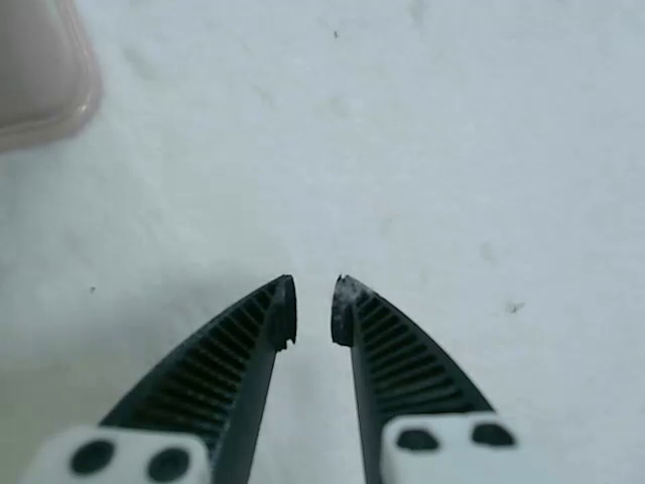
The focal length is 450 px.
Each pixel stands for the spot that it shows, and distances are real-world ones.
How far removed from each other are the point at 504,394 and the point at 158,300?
14.3 centimetres

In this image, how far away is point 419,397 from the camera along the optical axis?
0.293 feet

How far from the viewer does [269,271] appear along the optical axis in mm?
172

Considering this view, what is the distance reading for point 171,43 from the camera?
0.176 metres

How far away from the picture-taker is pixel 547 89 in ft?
0.726

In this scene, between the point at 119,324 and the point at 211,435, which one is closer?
the point at 211,435

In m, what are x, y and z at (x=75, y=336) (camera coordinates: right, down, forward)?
(-0.085, 0.031, 0.151)

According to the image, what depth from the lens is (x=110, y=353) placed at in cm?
15.3

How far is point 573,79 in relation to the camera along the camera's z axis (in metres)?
0.227

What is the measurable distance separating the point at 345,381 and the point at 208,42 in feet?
0.467

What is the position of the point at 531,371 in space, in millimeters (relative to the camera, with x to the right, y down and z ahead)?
(85, 56, 196)

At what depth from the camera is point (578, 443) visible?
19.7 centimetres

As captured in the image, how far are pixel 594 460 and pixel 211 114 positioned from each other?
0.217 m

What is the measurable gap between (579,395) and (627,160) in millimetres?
118

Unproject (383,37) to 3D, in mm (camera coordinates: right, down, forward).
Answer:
(22, -90, 201)

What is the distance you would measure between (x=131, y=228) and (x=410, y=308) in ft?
0.363

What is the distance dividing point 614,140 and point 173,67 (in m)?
0.209

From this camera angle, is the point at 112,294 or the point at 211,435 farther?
the point at 112,294

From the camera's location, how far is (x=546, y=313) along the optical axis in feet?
0.664

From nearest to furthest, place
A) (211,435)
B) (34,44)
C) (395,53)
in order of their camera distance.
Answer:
(211,435)
(34,44)
(395,53)

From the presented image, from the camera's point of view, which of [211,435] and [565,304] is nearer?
[211,435]

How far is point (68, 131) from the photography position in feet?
0.512

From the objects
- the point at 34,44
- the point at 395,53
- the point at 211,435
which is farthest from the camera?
the point at 395,53
